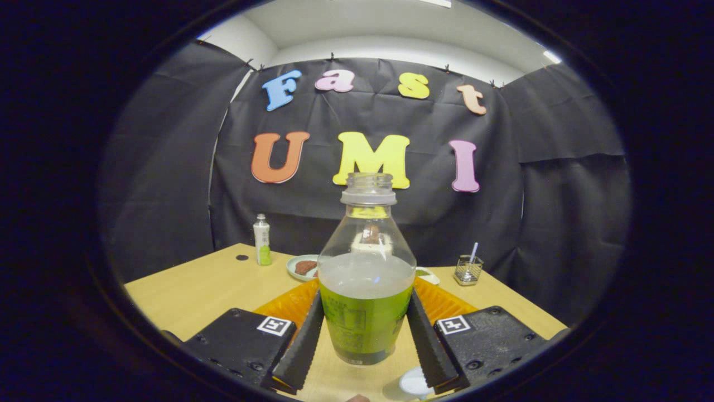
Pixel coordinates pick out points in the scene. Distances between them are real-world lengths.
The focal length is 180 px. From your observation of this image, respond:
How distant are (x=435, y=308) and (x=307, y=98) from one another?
3.689ft

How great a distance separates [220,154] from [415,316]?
45.34 inches

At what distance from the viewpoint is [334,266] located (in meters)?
0.098

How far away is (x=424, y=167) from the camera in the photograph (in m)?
0.786

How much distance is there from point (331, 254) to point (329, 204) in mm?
698

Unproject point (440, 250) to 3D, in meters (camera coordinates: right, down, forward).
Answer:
(0.369, 0.249, 0.762)

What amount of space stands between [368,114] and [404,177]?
0.427 metres

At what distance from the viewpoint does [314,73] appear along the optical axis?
0.828 m

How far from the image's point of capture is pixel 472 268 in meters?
0.500

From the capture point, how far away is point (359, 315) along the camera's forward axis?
0.087 metres

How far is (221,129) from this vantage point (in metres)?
0.739

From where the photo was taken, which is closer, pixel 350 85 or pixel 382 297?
pixel 382 297

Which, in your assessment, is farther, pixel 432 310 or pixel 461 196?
pixel 461 196

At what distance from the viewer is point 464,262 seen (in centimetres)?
53.1

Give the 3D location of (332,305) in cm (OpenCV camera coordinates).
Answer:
(-1.9, 7.2, 9.4)

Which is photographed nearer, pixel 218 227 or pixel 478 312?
pixel 478 312

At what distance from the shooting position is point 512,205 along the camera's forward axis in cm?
73.0

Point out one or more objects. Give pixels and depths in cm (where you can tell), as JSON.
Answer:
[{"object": "wooden table", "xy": [189, 296]}, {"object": "small white-and-green bottle", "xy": [261, 240], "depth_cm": 57.3}, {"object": "straw", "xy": [473, 252], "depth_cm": 55.3}, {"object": "orange ribbed mat", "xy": [281, 305], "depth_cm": 8.9}]
